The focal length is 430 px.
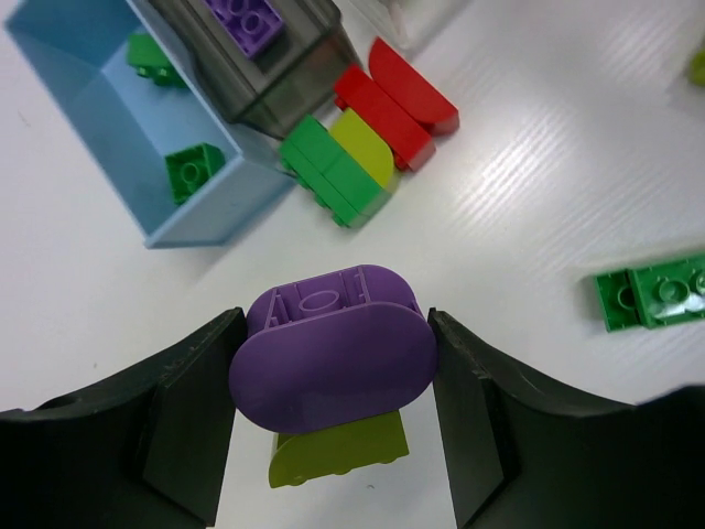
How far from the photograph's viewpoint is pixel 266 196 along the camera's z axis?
27.4 cm

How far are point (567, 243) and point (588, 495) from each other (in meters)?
0.22

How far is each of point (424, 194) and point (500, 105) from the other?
0.07 meters

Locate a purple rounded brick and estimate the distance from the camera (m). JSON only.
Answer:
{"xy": [331, 379], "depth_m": 0.122}

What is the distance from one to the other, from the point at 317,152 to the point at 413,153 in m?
0.06

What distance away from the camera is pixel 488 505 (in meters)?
0.08

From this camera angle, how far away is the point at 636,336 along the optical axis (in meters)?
0.24

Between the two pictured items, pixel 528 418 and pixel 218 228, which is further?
pixel 218 228

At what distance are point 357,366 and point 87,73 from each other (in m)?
0.30

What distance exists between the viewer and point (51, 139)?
1.103 ft

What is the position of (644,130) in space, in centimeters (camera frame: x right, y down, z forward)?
(15.7, -7.3, 23.3)

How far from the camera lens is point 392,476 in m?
0.28

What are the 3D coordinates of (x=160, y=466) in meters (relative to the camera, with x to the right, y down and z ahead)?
(-0.037, 0.038, 0.082)

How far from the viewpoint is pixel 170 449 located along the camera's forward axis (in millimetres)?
86

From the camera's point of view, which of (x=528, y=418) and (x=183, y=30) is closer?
(x=528, y=418)

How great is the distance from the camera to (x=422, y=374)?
0.411ft

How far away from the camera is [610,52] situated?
0.24 metres

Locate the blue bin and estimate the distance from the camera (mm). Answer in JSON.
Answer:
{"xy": [111, 106], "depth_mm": 295}

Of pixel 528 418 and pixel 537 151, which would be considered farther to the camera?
pixel 537 151
